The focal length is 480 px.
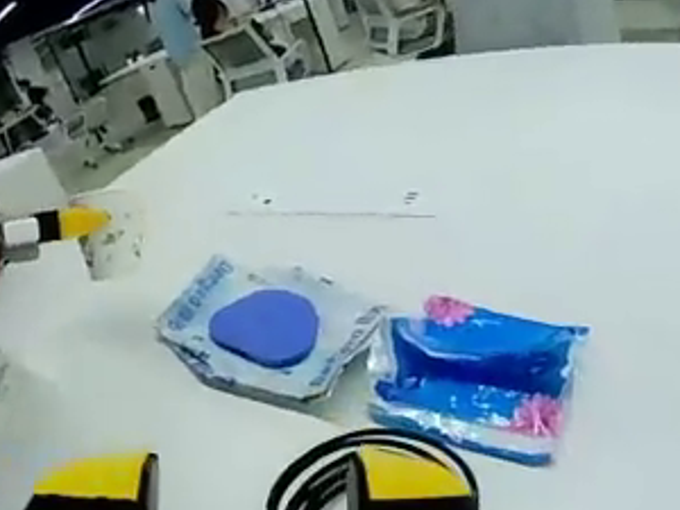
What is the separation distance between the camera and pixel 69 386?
40.4 centimetres

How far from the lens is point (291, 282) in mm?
428

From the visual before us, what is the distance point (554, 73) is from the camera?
2.352ft

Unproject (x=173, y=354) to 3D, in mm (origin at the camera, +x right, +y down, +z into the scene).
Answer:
(-149, 93, 410)

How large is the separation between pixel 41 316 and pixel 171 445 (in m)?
0.351

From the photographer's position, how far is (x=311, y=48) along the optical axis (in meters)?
3.428

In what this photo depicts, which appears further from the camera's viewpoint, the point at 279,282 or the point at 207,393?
the point at 279,282

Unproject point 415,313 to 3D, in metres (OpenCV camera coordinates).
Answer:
(0.061, 0.046, 0.374)

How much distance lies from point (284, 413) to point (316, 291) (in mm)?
119

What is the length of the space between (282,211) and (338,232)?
10.8 cm

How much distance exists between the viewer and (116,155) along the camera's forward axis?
172.30 inches

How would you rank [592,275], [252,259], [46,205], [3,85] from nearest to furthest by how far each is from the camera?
[592,275], [252,259], [46,205], [3,85]

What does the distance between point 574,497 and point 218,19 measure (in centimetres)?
292.3

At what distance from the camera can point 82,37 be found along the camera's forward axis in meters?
4.422

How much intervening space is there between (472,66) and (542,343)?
732 mm

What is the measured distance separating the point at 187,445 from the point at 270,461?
0.232 ft

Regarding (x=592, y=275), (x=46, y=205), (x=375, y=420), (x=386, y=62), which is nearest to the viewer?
(x=375, y=420)

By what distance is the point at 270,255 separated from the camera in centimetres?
50.7

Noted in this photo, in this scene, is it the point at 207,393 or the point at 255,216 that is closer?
the point at 207,393

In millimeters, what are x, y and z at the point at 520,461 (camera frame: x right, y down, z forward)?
(109, 117, 245)

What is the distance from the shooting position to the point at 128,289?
536 mm

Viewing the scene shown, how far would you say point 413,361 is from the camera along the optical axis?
311 millimetres
